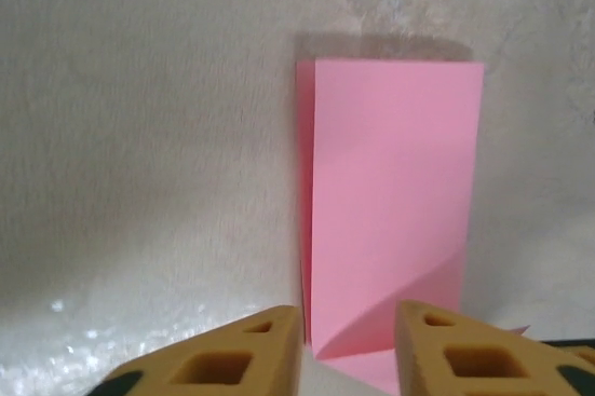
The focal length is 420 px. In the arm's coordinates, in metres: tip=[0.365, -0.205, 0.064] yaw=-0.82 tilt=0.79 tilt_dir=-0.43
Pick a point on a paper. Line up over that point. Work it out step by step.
Paper: pixel (394, 202)
Spot straight below the gripper: (238, 257)
Offset right in the image ≈ 0.062 m
Offset up in the image ≈ 0.008 m
Image right, in the arm's axes = (cos(yaw), sin(yaw)) = (cos(-0.82), sin(-0.82)) = (0.682, -0.731)
Image up, in the arm's axes = (-sin(yaw), cos(yaw)) = (0.731, 0.682)
Move = offset right × image right + offset up × image up = 0.062 × (0.682, -0.731) + 0.008 × (0.731, 0.682) = (0.048, -0.040) m
New position = tip + move = (0.365, -0.205) + (0.048, -0.040) = (0.413, -0.245) m
Distance to move = √(0.048² + (-0.040)²) = 0.062 m
Already lined up (within 0.02 m)? 0.062 ≥ 0.02, so no
